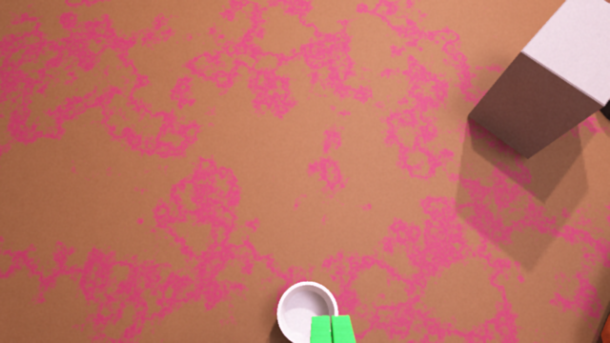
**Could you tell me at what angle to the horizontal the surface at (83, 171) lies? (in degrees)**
0 degrees.

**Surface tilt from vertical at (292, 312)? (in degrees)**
90 degrees.

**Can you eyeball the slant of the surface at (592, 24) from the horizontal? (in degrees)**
0 degrees.

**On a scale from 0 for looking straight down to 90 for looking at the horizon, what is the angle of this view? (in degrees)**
21 degrees.

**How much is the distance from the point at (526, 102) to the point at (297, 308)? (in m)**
0.218 metres.

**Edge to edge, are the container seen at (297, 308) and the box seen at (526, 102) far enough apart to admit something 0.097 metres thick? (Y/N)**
Y.

